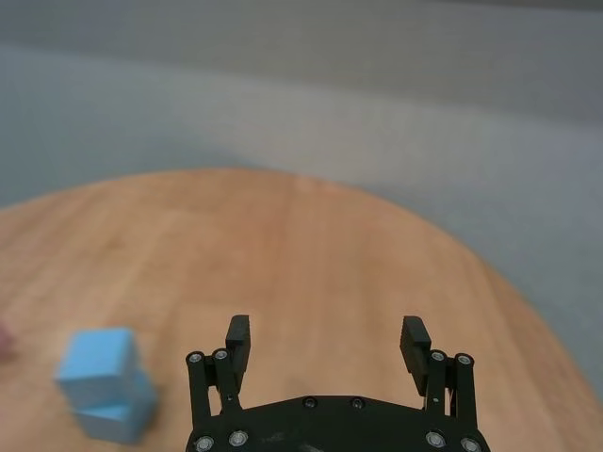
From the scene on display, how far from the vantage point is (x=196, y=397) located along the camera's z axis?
125mm

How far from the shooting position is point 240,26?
0.420 meters

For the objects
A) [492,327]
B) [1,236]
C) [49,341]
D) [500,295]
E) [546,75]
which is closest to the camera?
[49,341]

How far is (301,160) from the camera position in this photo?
1.597 feet

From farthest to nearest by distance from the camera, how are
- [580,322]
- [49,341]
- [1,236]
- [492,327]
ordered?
[580,322] → [1,236] → [492,327] → [49,341]

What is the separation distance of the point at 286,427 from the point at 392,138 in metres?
0.378

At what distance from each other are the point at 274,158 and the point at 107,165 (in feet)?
1.019

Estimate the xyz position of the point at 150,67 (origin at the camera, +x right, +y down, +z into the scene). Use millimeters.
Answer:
(-200, -213, 489)

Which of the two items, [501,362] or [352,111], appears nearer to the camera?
[501,362]

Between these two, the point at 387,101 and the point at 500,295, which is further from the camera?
the point at 387,101

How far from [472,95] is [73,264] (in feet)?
1.385

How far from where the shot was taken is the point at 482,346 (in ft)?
0.918

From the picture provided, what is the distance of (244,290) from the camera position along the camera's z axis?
32.2 centimetres

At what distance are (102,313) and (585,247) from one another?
0.499 m

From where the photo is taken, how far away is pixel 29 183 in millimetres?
713

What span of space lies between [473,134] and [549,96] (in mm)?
73

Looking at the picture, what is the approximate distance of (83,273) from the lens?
0.332m

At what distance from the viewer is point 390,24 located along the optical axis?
0.367m

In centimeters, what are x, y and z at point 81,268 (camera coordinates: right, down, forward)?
(-20.2, 3.7, 33.8)

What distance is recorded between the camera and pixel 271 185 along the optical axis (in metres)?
0.475

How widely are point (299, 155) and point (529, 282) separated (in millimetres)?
333

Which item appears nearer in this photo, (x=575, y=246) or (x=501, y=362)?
(x=501, y=362)

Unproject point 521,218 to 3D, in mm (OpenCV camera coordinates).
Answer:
(254, -11, 426)
